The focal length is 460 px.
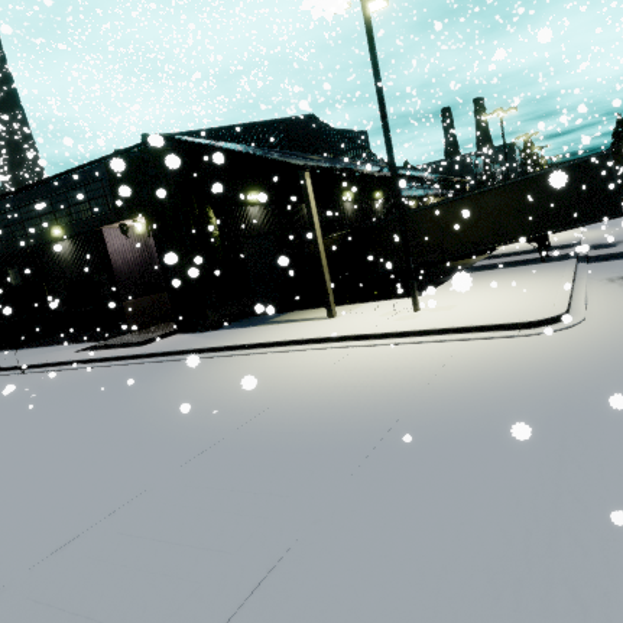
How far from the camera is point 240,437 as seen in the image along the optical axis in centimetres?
827

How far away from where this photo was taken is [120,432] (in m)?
10.0

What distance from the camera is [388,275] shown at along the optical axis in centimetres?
2612

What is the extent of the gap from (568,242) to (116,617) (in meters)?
29.1

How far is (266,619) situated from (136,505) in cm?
332

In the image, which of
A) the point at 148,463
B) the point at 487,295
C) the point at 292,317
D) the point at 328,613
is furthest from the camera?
the point at 292,317

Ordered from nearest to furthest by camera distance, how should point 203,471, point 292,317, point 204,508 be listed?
1. point 204,508
2. point 203,471
3. point 292,317

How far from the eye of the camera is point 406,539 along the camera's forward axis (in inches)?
178

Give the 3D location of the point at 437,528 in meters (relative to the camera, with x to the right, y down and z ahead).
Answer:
(1.29, 2.20, 4.57)

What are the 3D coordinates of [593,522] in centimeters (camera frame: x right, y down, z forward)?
(266, 199, 406)

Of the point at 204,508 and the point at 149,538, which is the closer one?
the point at 149,538

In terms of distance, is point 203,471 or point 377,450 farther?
point 203,471

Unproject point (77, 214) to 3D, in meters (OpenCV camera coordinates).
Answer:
(-10.67, -4.50, 23.08)

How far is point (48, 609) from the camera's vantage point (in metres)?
4.97

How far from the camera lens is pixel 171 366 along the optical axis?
15.7m

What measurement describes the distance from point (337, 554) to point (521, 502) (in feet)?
6.46

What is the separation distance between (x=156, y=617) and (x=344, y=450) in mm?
3122

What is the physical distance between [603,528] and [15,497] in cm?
833

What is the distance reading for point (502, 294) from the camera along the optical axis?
1467 centimetres

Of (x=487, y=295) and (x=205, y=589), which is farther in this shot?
(x=487, y=295)

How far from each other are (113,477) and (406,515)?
5.06 metres

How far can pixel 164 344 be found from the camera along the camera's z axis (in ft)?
61.7

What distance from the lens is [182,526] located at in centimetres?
585
